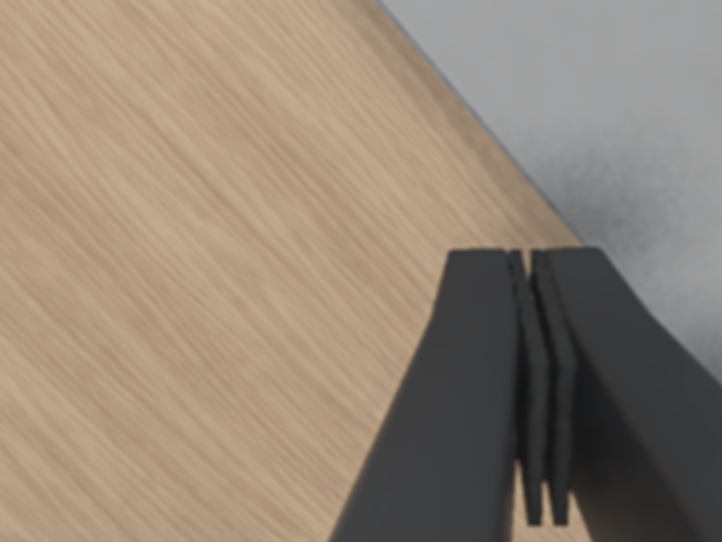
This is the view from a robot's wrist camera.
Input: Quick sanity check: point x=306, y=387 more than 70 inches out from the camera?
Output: no
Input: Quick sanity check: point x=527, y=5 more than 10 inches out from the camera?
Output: no
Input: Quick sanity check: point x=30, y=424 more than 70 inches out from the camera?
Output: no
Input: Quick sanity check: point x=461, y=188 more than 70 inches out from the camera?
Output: no
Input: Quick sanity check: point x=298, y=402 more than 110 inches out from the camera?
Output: no
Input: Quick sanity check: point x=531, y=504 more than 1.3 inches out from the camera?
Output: yes
